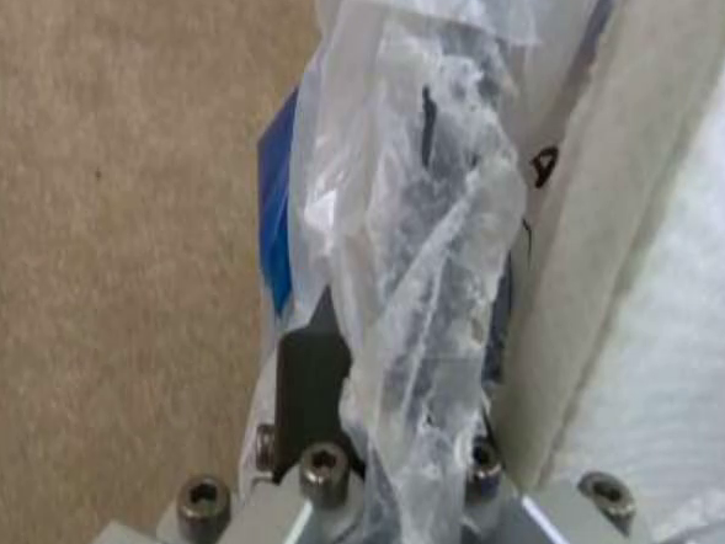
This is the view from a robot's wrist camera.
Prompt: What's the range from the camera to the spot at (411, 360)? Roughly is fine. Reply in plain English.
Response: About 10cm.

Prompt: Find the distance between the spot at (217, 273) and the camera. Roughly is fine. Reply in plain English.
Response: 49cm or so.

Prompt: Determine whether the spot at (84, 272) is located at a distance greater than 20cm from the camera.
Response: yes

